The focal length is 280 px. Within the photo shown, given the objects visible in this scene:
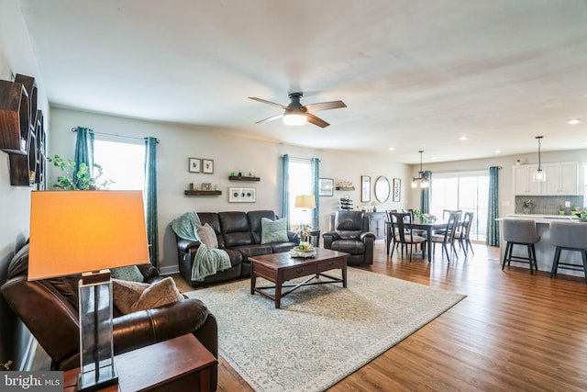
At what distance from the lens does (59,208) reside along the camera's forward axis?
1.02 meters

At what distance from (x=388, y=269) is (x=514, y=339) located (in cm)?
256

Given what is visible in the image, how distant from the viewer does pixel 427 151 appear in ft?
24.6

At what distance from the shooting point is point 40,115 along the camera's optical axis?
8.57ft

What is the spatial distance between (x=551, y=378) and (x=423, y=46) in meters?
2.69

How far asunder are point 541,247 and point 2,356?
23.1ft

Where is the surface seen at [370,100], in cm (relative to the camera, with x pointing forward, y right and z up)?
(359, 97, 121)

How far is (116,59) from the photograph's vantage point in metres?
2.59

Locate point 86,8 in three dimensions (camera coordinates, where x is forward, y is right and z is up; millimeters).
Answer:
(1885, -1373, 1242)

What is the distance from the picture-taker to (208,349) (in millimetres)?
1814

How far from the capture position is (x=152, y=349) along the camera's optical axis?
1.42 meters

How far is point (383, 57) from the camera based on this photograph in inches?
98.1

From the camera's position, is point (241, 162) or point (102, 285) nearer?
point (102, 285)

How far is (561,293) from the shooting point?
155 inches

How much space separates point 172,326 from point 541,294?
4700 millimetres

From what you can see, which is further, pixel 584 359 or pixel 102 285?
pixel 584 359

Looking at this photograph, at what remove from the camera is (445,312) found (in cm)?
326

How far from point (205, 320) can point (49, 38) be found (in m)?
2.49

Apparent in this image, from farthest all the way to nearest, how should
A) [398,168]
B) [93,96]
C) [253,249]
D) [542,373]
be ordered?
[398,168] → [253,249] → [93,96] → [542,373]

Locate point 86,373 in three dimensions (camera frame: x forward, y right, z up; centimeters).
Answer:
(113, -82, -70)

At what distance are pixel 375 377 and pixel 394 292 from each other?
1.96m

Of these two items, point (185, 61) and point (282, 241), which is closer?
point (185, 61)

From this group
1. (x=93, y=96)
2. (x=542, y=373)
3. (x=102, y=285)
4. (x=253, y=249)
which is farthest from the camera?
(x=253, y=249)
